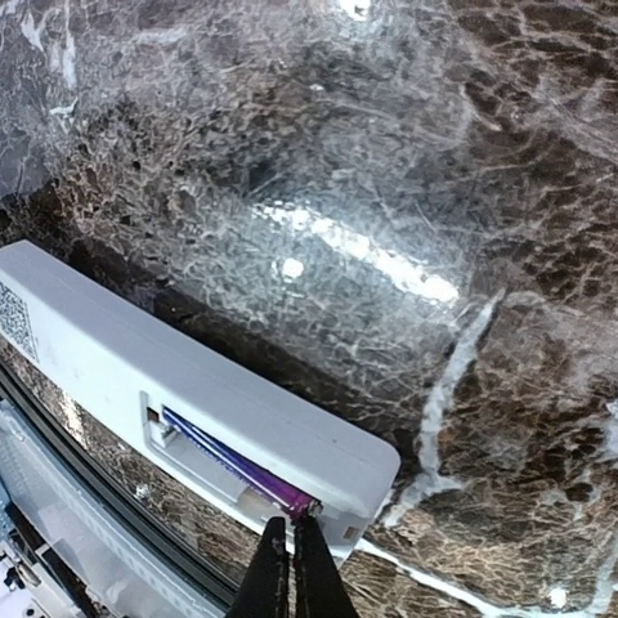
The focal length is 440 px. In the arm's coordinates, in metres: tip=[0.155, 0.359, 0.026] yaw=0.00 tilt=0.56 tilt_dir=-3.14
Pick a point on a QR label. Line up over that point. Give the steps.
QR label: at (12, 309)
Spot straight below the gripper: (332, 481)
Offset right in the picture ≈ -0.107 m
Offset up in the picture ≈ 0.033 m
Picture right, in the arm's axes = (cos(yaw), sin(yaw)) = (cos(0.00), sin(0.00)) = (1.000, 0.000)
Picture up, in the arm's axes = (-sin(yaw), cos(yaw)) = (0.000, 1.000)
Move = offset right × picture right + offset up × picture up = -0.107 × (1.000, 0.000) + 0.033 × (0.000, 1.000) = (-0.107, 0.033) m
Goal = tip + move = (0.155, 0.359) + (-0.107, 0.033) = (0.048, 0.392) m
Length of the move = √((-0.107)² + 0.033²) = 0.112 m
Lined up before moving (within 0.02 m)? 0.112 ≥ 0.02, so no
